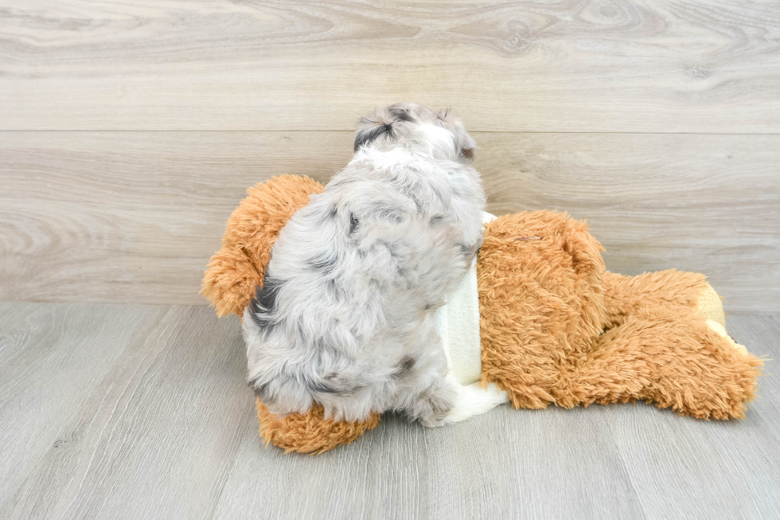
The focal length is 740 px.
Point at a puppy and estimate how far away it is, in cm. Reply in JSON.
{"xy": [372, 279], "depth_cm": 51.7}
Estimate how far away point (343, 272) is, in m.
0.516
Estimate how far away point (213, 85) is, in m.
0.687
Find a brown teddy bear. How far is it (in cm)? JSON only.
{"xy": [528, 322], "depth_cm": 57.9}
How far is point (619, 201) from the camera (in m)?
0.707
